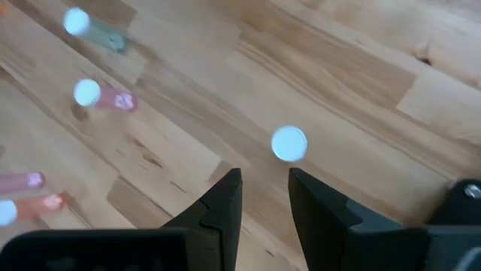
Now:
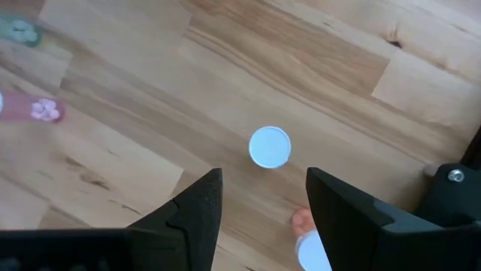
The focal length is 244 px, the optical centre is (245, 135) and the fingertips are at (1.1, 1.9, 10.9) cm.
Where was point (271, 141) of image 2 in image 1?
[290, 139]
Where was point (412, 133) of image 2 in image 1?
[437, 147]
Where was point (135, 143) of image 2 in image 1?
[186, 133]
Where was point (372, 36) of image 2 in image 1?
[402, 53]
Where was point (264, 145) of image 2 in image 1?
[285, 142]
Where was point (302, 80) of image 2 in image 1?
[331, 91]
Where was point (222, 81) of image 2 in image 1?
[261, 87]
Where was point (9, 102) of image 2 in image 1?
[102, 93]
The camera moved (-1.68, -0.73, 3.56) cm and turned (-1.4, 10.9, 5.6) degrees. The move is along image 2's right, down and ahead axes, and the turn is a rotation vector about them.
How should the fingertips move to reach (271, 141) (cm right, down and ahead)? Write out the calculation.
In image 1: (290, 139)
Lens distortion: small
Corrected for the turn = (290, 139) rotated by (1.4, -10.9, -5.6) degrees = (243, 131)
Shift in x = 243 - 271 = -28 px
Pixels from centre = 243 - 245 = -2 px
Depth = (focal length * move right - pixels from centre * move ahead) / shift = (244 * (-1.68) - (-2) * 3.56) / (-28) = (-409.92 - (-7.12)) / (-28) = -402.8 / (-28) = 14.4 cm
Right of the camera = (x - centre x) * depth / focal length = (271 - 245) * 14.4 / 244 = 1.5 cm
Down from the camera = (y - centre y) * depth / focal length = (141 - 135) * 14.4 / 244 = 0.4 cm
Offset = (right, down, depth) - fingertips = (1.5, 0.4, 14.4) - (1.1, 1.9, 10.9) = (0.4, -1.5, 3.5) cm
Would the fingertips close on that exact spot? no
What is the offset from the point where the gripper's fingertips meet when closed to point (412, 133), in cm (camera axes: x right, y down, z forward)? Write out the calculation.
In image 1: (437, 147)
Lens distortion: small
Corrected for the turn = (437, 147) rotated by (1.4, -10.9, -5.6) degrees = (371, 125)
Shift in x = 371 - 412 = -41 px
Pixels from centre = 371 - 245 = 126 px
Depth = (focal length * move right - pixels from centre * move ahead) / shift = (244 * (-1.68) - 126 * 3.56) / (-41) = (-409.92 - 448.56) / (-41) = -858.48 / (-41) = 20.9 cm
Right of the camera ≈ 14.5 cm
Down from the camera ≈ -0.2 cm
Offset = (right, down, depth) - fingertips = (14.5, -0.2, 20.9) - (1.1, 1.9, 10.9) = (13.4, -2.1, 10.0) cm
Would the fingertips close on that exact spot? no
